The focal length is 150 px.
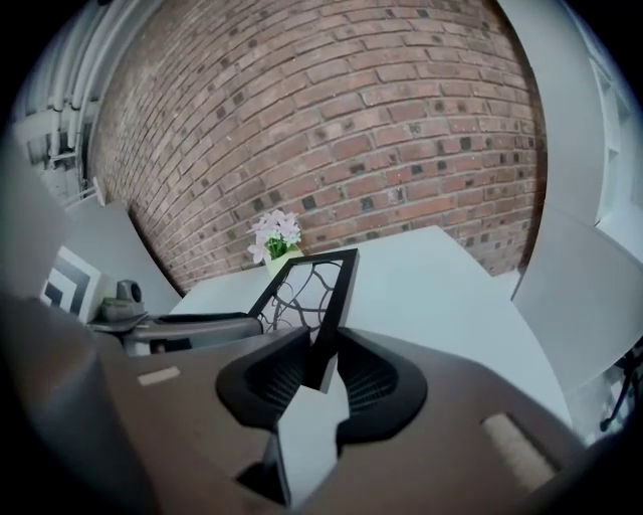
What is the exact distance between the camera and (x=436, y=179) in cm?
37.2

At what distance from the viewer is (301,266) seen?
181 mm

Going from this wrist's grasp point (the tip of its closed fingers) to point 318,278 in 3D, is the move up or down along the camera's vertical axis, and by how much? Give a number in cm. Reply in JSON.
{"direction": "up", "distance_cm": 2.9}

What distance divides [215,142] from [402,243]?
690mm

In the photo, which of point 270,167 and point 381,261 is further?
point 270,167

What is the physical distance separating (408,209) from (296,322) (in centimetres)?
46.8

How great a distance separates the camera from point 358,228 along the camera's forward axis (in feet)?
1.62

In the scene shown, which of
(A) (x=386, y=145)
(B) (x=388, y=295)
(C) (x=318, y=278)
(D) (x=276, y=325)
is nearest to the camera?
(D) (x=276, y=325)

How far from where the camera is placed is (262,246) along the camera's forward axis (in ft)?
1.20

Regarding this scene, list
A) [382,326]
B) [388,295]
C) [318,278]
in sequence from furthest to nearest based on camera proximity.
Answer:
[388,295]
[382,326]
[318,278]

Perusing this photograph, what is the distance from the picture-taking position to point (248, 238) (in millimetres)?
570

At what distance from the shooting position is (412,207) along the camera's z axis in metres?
0.43

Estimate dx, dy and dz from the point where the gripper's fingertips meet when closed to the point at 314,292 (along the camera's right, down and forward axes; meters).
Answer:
(-0.004, -0.016, 0.038)

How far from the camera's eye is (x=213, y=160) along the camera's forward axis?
414mm

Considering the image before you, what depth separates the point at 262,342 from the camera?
0.249ft

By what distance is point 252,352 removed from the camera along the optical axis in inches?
2.51

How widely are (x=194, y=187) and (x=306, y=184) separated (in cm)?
48.0

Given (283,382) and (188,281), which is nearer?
(283,382)

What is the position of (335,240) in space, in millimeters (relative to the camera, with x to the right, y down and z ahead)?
(32, -47, 529)

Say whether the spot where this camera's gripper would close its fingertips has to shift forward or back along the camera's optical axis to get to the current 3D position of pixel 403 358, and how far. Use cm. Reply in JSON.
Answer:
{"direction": "back", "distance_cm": 4.5}

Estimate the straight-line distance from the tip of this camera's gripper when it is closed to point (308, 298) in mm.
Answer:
38

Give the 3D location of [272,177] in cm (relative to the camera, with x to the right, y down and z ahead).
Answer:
(-16.8, -24.3, 43.6)

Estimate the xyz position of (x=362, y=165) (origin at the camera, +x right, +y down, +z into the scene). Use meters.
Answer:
(0.103, -0.252, 0.390)

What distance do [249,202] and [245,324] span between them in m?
0.49

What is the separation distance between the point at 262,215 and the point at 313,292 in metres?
0.46

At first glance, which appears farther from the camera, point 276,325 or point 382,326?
point 382,326

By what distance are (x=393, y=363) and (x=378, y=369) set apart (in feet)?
0.04
